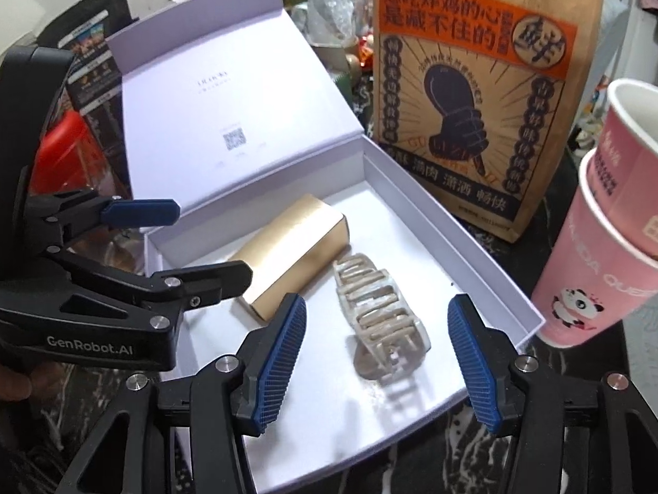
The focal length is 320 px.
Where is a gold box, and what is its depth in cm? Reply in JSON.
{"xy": [308, 235], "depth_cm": 23.8}
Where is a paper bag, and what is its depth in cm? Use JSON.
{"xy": [487, 31], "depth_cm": 17.0}
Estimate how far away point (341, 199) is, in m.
0.31
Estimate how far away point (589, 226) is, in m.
0.13
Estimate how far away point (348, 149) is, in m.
0.29
